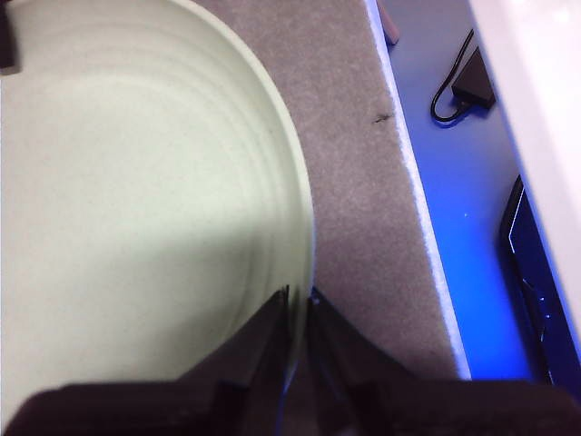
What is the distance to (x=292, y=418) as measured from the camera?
0.229 meters

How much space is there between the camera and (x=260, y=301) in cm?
16.3

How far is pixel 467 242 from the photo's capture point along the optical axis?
0.986 meters

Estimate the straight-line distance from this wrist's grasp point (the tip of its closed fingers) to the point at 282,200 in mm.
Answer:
47

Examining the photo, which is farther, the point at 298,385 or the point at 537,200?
the point at 298,385

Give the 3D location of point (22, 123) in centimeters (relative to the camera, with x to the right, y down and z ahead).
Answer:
(-12.7, -4.4, 19.0)

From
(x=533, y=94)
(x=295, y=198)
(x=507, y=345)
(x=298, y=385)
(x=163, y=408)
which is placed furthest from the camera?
(x=507, y=345)

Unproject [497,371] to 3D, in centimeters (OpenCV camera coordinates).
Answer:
(44.2, 33.8, 91.9)

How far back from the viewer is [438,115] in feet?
3.483

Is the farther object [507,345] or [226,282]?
[507,345]

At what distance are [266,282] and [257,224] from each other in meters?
0.024

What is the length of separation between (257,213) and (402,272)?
91mm

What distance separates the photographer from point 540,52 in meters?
0.207

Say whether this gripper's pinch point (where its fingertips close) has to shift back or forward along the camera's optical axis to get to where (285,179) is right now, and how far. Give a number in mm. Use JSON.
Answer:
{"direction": "forward", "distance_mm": 30}

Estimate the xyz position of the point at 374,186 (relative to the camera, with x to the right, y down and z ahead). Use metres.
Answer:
(0.043, -0.018, 0.232)

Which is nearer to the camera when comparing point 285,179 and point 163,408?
point 163,408

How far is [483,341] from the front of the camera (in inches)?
36.97

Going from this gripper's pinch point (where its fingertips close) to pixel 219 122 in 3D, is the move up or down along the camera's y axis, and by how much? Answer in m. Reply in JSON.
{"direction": "up", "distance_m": 0.068}

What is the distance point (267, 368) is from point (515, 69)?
0.201m

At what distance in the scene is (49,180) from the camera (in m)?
0.189

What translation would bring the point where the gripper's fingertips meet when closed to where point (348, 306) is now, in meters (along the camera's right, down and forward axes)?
(0.028, 0.021, 0.093)

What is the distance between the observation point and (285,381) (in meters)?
0.112

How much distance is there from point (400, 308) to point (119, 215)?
0.144 metres

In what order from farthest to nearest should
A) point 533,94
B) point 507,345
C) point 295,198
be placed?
point 507,345 > point 533,94 > point 295,198

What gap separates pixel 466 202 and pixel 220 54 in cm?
94.6

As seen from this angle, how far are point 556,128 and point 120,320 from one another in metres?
0.220

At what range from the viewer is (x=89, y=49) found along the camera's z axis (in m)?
0.183
